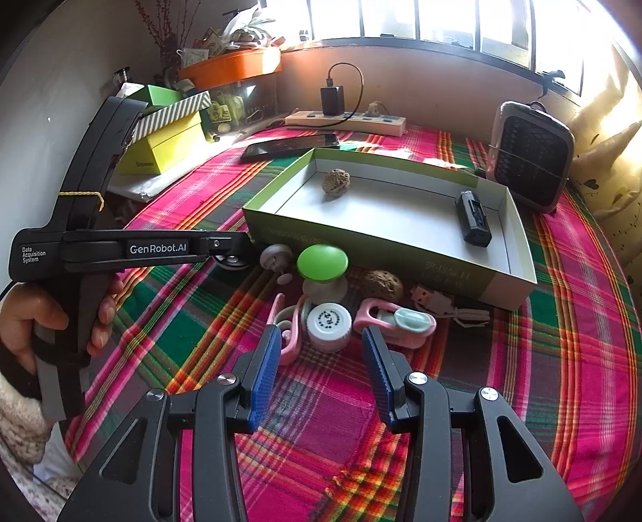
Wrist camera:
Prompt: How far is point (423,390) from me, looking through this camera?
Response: The depth is 69 mm.

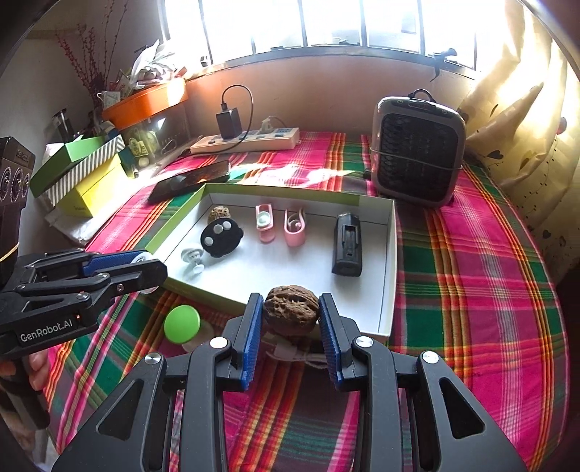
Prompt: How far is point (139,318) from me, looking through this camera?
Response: The depth is 187 mm.

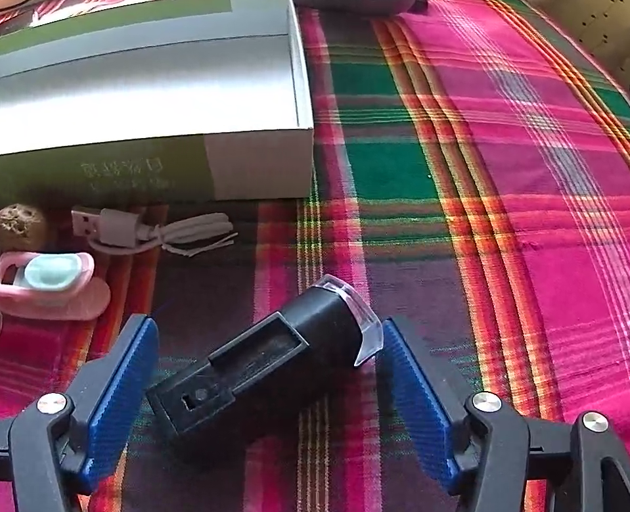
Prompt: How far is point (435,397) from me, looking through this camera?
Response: The depth is 81 mm.

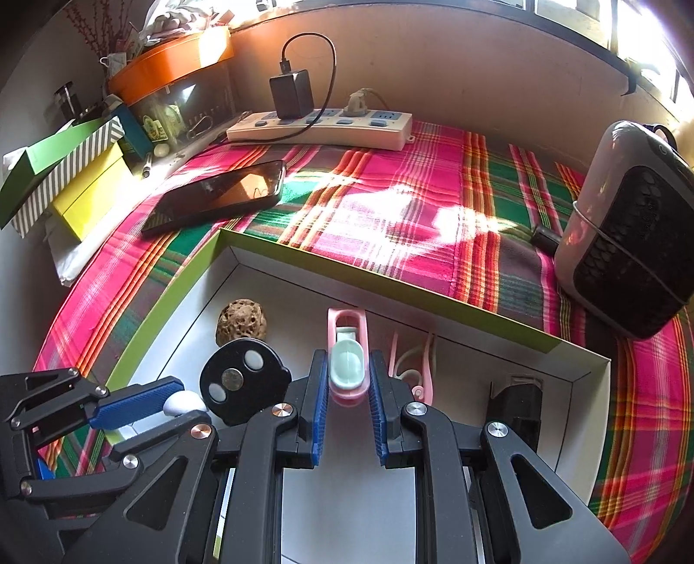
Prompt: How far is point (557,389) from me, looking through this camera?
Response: The depth is 109 mm.

